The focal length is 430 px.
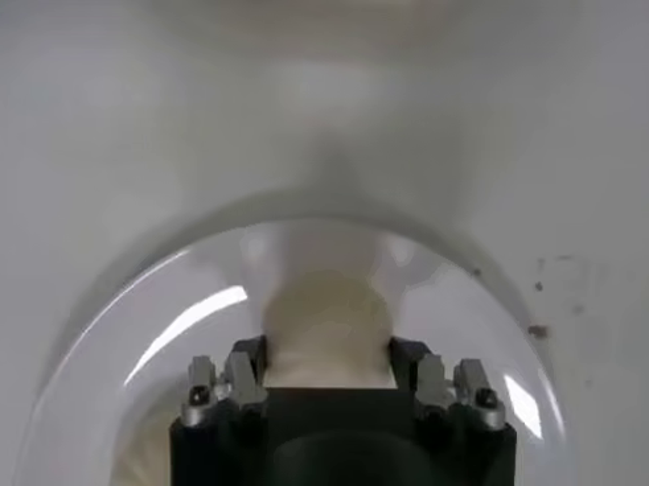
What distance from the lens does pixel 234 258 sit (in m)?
0.26

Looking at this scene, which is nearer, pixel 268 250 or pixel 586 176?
pixel 268 250

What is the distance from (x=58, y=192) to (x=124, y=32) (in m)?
0.11

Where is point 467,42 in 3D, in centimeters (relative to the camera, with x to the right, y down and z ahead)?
(10.0, -14.1, 30.8)

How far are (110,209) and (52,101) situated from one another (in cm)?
8.0

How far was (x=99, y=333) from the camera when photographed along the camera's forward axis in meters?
0.25

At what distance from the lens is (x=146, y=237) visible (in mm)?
274

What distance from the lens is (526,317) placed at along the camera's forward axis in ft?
0.99

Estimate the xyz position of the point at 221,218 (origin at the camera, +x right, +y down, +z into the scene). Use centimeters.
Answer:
(-6.8, -1.6, 28.0)

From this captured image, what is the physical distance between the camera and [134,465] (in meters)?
0.25

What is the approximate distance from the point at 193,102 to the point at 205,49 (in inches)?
1.45

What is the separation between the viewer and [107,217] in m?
0.27

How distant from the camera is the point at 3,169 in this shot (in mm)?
265

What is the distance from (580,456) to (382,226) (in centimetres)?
21.0

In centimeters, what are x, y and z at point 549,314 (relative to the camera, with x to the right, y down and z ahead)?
(15.5, 5.0, 30.4)

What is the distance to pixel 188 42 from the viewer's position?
28.3 centimetres

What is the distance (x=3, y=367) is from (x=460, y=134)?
1.097 feet

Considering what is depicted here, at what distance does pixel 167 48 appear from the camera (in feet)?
0.92

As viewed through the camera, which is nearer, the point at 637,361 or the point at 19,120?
the point at 19,120

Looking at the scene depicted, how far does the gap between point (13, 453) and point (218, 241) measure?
0.601 ft
